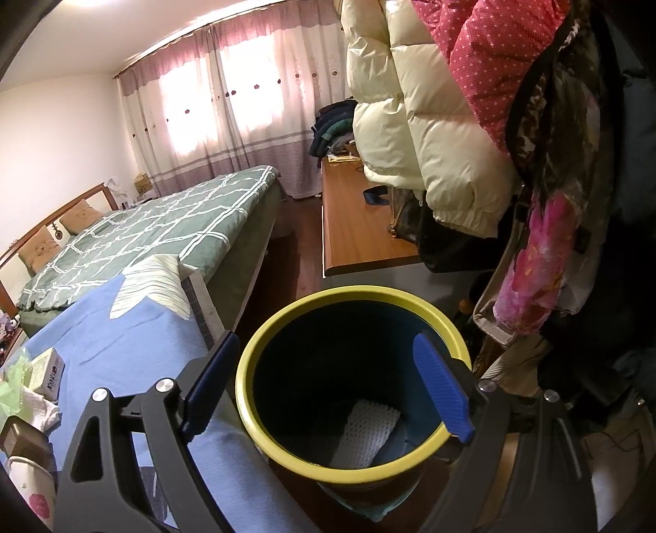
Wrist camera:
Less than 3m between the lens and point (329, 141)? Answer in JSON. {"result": true}
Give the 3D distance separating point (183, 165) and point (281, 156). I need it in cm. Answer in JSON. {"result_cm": 128.7}
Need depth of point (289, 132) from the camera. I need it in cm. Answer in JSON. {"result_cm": 249.0}
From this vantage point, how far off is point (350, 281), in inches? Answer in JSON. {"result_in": 24.2}
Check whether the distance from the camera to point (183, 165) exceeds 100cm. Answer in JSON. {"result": true}
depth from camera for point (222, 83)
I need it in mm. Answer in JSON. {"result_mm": 2116}
